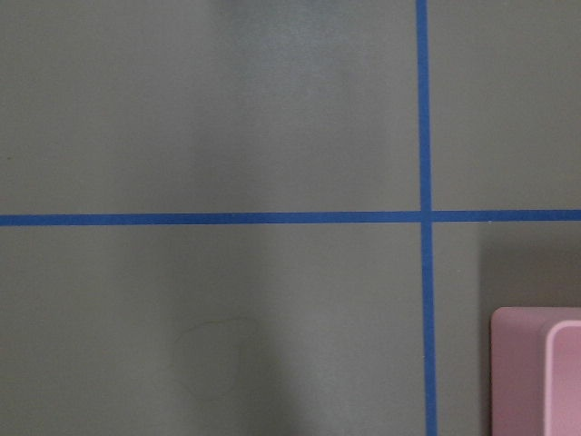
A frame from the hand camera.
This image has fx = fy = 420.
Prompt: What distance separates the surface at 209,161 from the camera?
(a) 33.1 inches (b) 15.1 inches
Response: (b) 15.1 inches

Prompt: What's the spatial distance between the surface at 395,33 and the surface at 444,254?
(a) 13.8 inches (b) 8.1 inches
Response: (b) 8.1 inches

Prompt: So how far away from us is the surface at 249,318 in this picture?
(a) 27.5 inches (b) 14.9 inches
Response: (b) 14.9 inches

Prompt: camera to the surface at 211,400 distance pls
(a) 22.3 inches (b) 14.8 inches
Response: (b) 14.8 inches

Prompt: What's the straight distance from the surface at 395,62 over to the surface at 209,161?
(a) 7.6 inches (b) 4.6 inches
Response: (a) 7.6 inches

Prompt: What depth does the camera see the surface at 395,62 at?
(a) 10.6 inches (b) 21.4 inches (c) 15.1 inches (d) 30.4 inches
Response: (c) 15.1 inches

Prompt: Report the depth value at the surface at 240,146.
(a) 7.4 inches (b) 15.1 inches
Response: (b) 15.1 inches

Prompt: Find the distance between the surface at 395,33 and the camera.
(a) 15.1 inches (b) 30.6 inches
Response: (a) 15.1 inches

